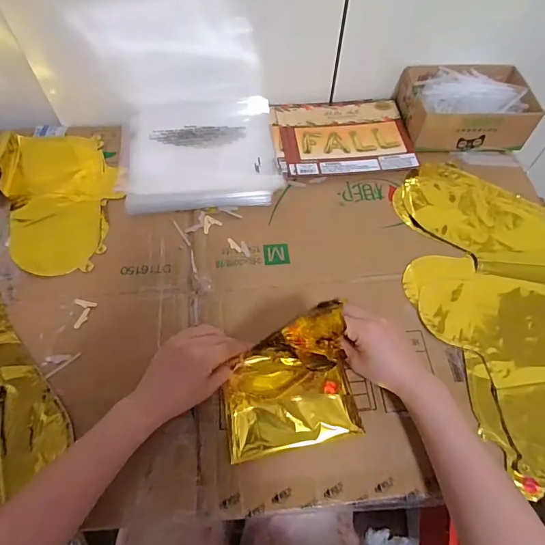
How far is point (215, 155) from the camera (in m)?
0.601
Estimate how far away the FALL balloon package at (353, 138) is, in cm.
64.4
